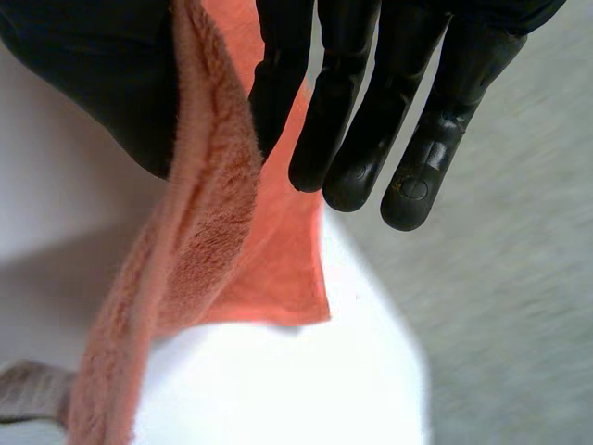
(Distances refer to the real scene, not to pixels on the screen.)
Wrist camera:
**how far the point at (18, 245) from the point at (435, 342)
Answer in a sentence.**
That's roughly 0.672 m.

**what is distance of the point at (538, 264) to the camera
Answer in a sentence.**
The camera is 0.589 m from the point at (538, 264).

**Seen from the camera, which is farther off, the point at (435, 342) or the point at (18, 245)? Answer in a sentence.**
The point at (435, 342) is further away.

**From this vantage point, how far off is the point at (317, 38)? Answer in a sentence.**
I'd estimate 0.623 m.

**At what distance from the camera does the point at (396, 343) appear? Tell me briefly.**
Approximately 0.596 m.

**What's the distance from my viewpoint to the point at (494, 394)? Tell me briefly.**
0.667 m from the camera.

